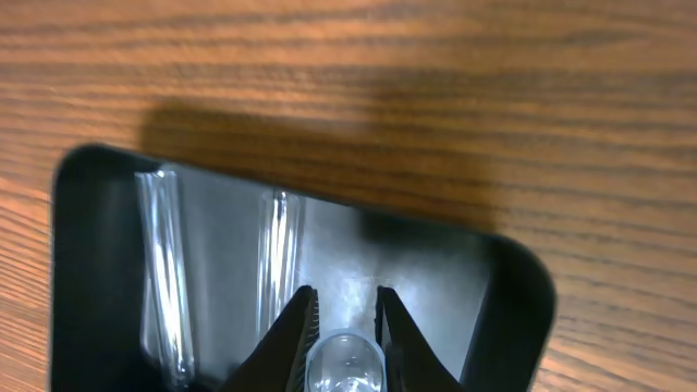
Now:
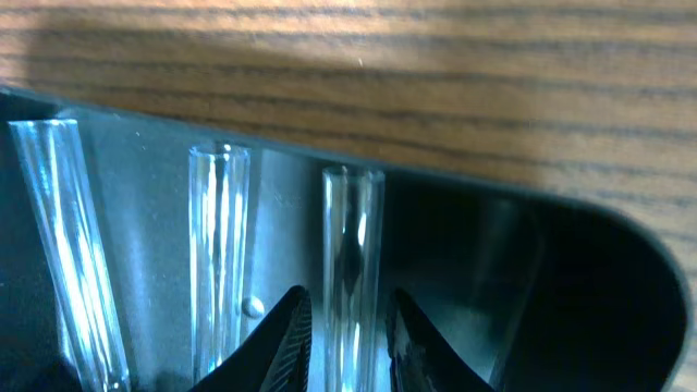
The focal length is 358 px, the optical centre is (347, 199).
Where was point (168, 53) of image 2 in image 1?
[245, 129]
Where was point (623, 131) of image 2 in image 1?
[545, 190]
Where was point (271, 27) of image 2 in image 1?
[317, 116]
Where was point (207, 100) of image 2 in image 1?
[270, 161]
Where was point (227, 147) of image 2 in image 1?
[283, 195]
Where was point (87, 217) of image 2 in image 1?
[175, 239]
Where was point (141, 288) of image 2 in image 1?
[209, 292]
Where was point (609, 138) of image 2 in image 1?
[537, 194]
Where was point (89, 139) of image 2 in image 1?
[181, 184]
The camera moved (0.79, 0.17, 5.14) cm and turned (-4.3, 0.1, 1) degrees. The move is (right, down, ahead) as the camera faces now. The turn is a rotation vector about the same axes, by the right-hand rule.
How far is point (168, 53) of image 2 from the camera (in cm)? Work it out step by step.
Match in image 1: (245, 129)
Lens distortion: small
Corrected for the turn = (245, 129) rotated by (4.3, -0.1, -1) degrees = (241, 102)
Disparity in x = 241 − 168 = 73 px
Pixels from centre = 241 − 347 = -106 px
Depth = (focal length × move right − pixels from centre × move ahead) / disparity = (358 × 0.79 − (-106) × 5.14) / 73 = (282.82 − (-544.84)) / 73 = 827.66 / 73 = 11.3 cm
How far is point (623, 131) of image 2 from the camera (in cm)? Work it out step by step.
Match in image 1: (545, 190)
Lens distortion: small
Corrected for the turn = (545, 190) rotated by (4.3, -0.1, -1) degrees = (545, 160)
Disparity in x = 545 − 623 = -78 px
Pixels from centre = 545 − 347 = 198 px
Depth = (focal length × move right − pixels from centre × move ahead) / disparity = (358 × 0.79 − 198 × 5.14) / (-78) = (282.82 − 1017.72) / (-78) = -734.9 / (-78) = 9.4 cm
